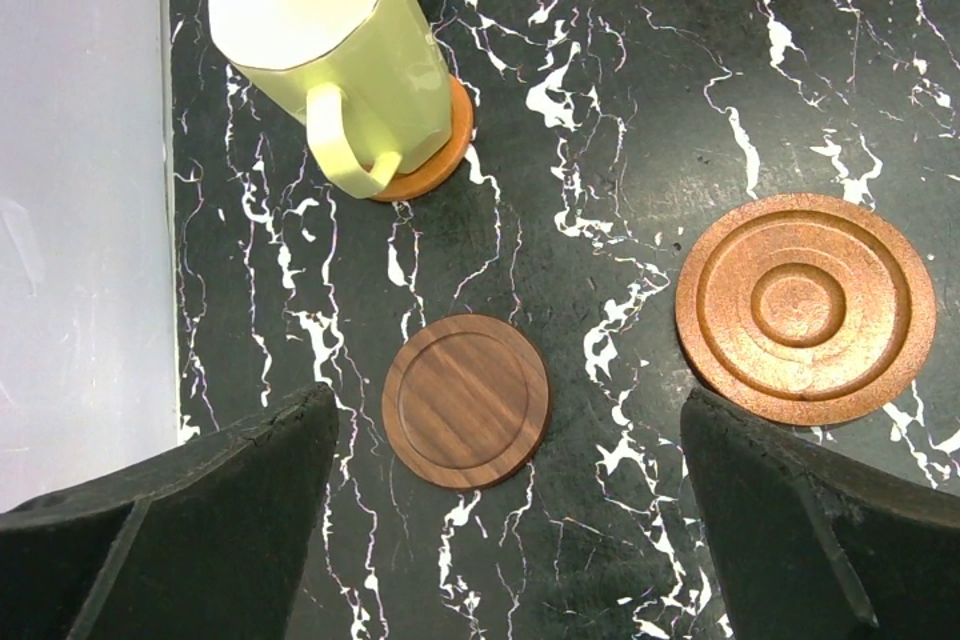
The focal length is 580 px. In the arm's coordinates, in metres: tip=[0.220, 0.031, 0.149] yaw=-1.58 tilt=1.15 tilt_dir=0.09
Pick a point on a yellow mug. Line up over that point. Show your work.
Yellow mug: pixel (340, 56)
Going straight down, the gripper lands at: (574, 434)
Offset right in the image ≈ -0.074 m
Offset up in the image ≈ 0.139 m
Image right, in the arm's axes = (cos(yaw), sin(yaw)) = (cos(-1.58), sin(-1.58)) = (-0.009, -1.000)
Image up, in the arm's axes = (-sin(yaw), cos(yaw)) = (1.000, -0.009)
Move = offset right × image right + offset up × image up = -0.074 × (-0.009, -1.000) + 0.139 × (1.000, -0.009) = (0.140, 0.073) m
Target = tip + move = (0.220, 0.031) + (0.140, 0.073) = (0.360, 0.104) m
Distance to move = √(0.140² + 0.073²) = 0.158 m
Already lined up (within 0.02 m)? 0.158 ≥ 0.02, so no
